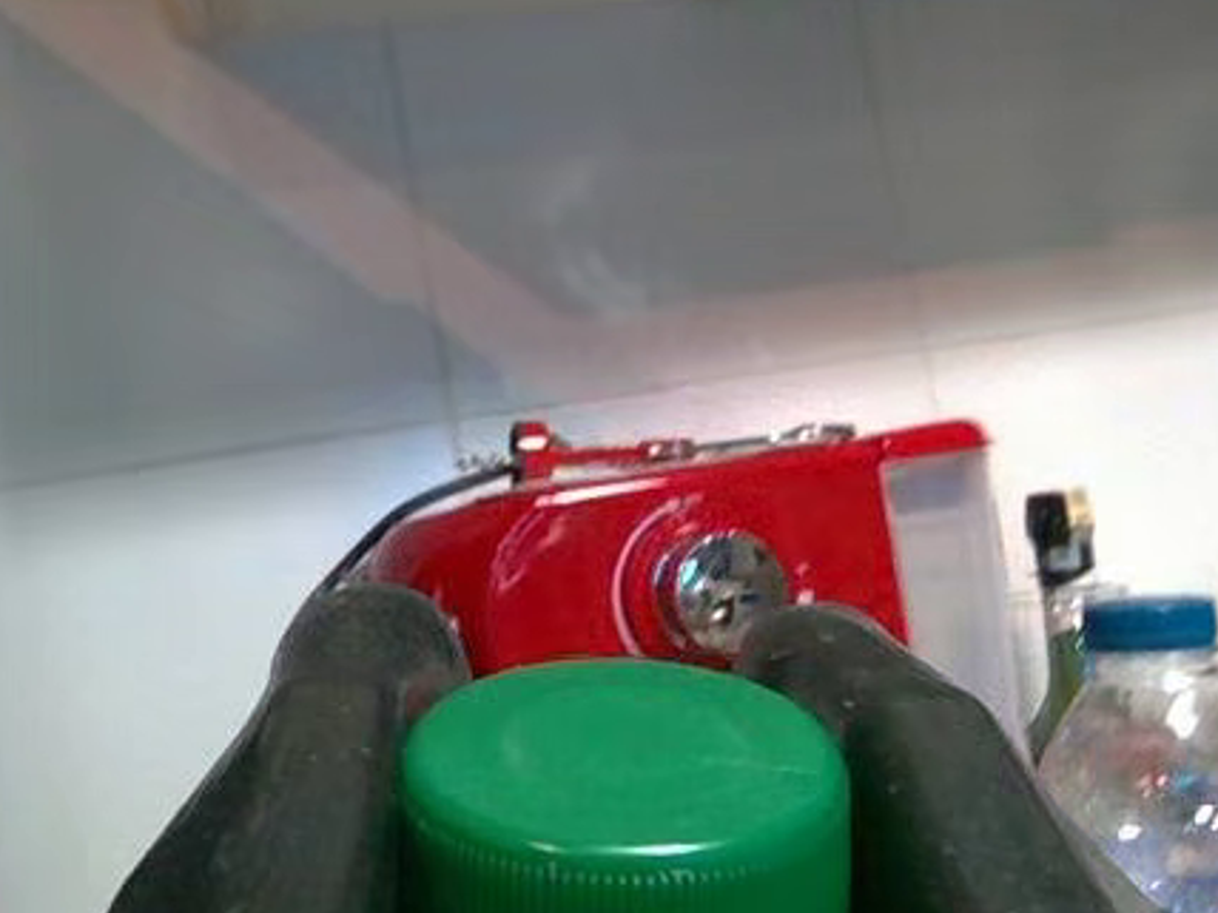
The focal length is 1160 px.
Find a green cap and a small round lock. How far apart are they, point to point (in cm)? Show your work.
Green cap: at (627, 846), depth ~ 6.0 cm
Small round lock: at (715, 584), depth ~ 42.8 cm
Difference in the image plane ~ 7.1 cm
Depth difference = 42.8 - 6.0 = 36.8 cm
Total distance = sqrt(difference in the image plane**2 + depth difference**2) = sqrt(7.1**2 + 36.8**2) = 37.5 cm
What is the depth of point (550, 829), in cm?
6.2
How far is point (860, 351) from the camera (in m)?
0.698
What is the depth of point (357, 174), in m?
0.658
